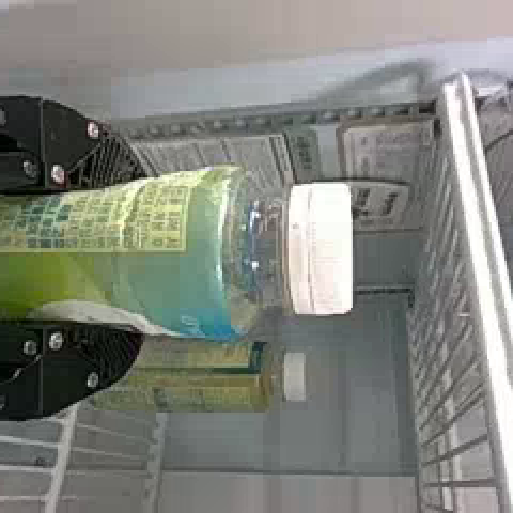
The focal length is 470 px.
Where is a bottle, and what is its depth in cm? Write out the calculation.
Pixel: (172, 253)
Edges: (131, 182), (131, 328)
Size in pixels = 328 - 182 = 146 px
True size ≈ 4.4 cm
Depth = focal length · true size / size in pixels = 470 · 4.4 / 146 = 14.2 cm
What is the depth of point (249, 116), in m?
0.288
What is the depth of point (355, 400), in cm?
50.8
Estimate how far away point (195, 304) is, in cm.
13.2
